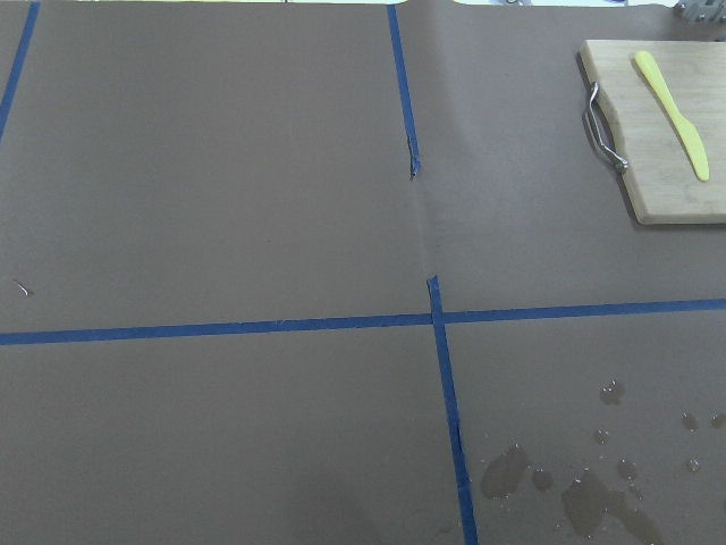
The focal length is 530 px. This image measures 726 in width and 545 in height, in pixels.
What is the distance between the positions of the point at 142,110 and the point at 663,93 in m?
0.55

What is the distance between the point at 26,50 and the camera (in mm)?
551

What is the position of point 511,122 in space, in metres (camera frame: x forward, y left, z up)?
(0.559, -0.156, 0.163)

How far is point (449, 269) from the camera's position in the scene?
1.568ft

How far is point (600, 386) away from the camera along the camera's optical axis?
441 mm

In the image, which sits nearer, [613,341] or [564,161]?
[613,341]

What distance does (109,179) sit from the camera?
0.49 m

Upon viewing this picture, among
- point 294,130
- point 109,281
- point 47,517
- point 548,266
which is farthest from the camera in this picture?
point 294,130

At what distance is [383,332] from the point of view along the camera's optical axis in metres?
0.45

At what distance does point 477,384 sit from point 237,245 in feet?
0.78

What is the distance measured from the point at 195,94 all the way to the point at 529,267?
374 millimetres

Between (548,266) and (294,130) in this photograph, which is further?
(294,130)

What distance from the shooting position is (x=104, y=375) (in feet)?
1.36

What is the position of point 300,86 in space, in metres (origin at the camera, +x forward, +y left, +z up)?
(0.557, 0.067, 0.199)

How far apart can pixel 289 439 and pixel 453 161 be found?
0.31 meters

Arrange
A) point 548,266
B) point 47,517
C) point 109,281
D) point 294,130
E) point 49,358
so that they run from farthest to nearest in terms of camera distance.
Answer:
1. point 294,130
2. point 548,266
3. point 109,281
4. point 49,358
5. point 47,517

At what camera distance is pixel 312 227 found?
0.48 metres

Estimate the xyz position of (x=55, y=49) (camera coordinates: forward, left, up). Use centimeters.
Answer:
(55.4, 32.6, 23.8)

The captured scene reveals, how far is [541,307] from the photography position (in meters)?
0.47

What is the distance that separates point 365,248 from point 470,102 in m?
0.21

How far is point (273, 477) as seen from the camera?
0.39 meters

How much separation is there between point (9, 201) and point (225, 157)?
0.638 feet

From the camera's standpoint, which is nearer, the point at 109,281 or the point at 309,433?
the point at 309,433
